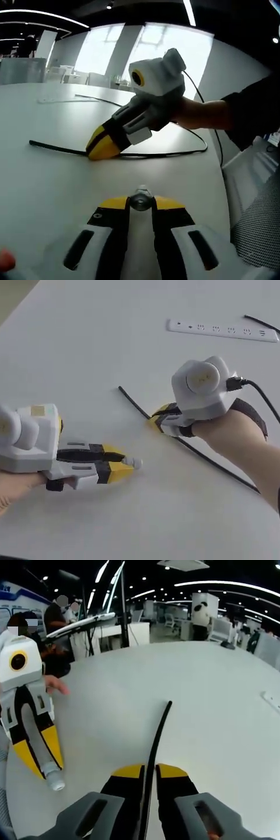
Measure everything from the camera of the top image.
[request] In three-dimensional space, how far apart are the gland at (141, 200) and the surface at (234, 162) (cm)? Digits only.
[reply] 34.3
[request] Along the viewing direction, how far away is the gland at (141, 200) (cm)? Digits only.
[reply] 10.8
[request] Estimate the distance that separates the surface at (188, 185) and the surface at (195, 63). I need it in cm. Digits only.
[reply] 265.5
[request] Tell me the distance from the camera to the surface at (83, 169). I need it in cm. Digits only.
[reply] 15.6
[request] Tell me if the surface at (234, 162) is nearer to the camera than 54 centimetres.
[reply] Yep
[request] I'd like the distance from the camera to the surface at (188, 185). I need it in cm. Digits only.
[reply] 20.4
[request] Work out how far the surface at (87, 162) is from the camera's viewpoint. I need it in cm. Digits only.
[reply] 17.3
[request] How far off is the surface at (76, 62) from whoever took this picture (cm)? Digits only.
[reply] 374.7
